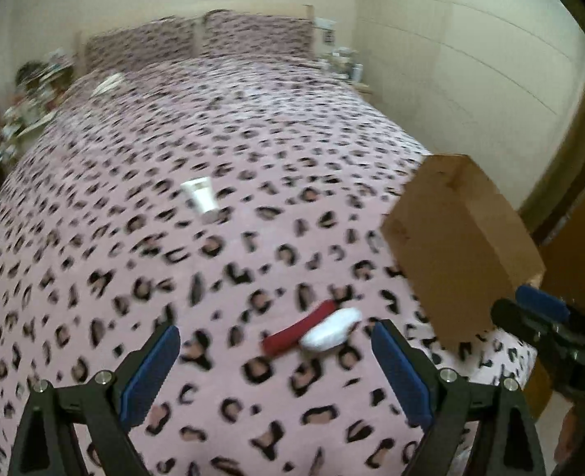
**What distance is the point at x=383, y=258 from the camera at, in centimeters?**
38.5 centimeters.

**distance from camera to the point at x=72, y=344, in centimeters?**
21.9 centimeters.

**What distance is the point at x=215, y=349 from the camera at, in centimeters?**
26.7 centimeters.

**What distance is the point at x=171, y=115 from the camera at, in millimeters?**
608 millimeters.

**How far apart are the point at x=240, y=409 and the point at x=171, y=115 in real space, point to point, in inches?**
28.6 inches.

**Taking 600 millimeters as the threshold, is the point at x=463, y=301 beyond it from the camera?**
No.

